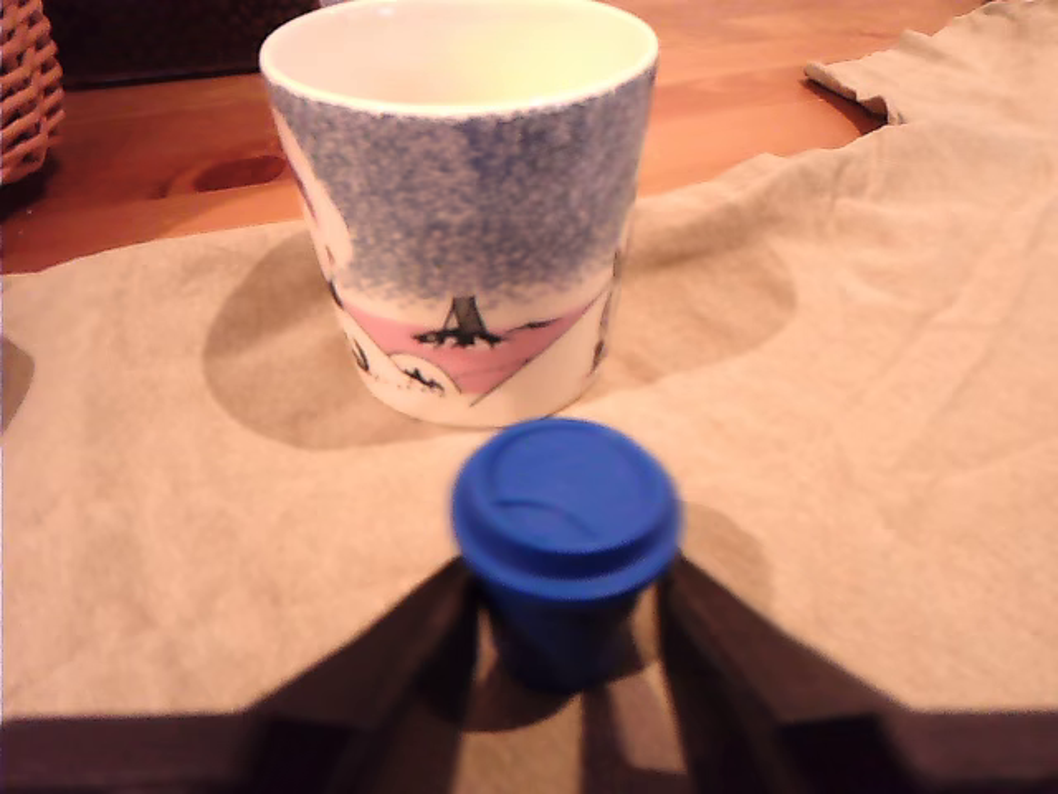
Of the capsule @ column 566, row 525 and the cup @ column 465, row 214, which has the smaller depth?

capsule

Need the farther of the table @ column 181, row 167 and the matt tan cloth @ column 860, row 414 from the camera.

table

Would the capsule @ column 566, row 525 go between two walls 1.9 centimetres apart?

no

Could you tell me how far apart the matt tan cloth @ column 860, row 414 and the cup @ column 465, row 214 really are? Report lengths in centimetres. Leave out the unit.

11.0

